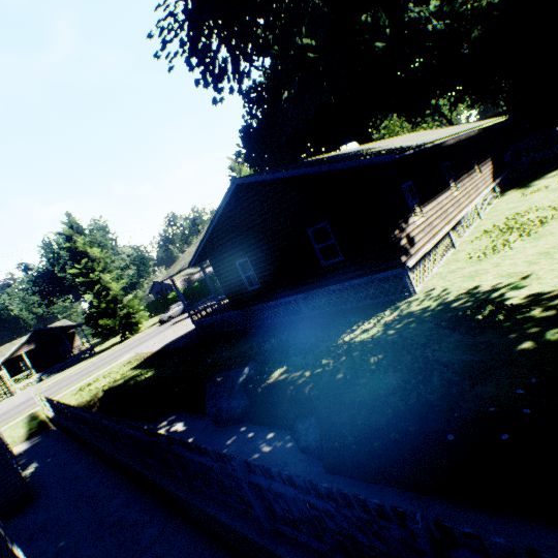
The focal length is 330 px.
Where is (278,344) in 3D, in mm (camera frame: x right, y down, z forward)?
(-39, 2572, 12808)

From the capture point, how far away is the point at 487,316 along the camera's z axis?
7.99m

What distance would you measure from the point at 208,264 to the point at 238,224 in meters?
55.5

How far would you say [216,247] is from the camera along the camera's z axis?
17.4m

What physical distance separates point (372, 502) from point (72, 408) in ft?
45.5

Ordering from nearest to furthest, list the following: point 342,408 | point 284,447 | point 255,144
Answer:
point 342,408
point 284,447
point 255,144

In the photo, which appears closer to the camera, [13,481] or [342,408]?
[342,408]

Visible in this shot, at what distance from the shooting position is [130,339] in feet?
136

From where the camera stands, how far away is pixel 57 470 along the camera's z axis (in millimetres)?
12994

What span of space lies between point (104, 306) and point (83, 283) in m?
3.95

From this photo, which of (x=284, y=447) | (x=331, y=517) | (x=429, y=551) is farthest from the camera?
(x=284, y=447)

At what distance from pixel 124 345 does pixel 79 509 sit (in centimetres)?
3167

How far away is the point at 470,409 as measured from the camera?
5.36 m

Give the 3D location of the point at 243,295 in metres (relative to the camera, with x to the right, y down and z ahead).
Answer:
(-1.92, 0.87, 17.47)

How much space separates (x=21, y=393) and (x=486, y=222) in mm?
51098

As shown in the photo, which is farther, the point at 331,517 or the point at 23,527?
the point at 23,527

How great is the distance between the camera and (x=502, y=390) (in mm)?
5485

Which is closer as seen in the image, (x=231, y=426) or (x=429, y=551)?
(x=429, y=551)

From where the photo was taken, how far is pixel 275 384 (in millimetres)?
9477

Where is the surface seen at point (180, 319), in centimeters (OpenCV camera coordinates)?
(-1158, 480, 3796)

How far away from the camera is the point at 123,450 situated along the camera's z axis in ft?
31.1

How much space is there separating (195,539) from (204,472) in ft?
6.98

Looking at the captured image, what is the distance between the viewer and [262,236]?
14.9m
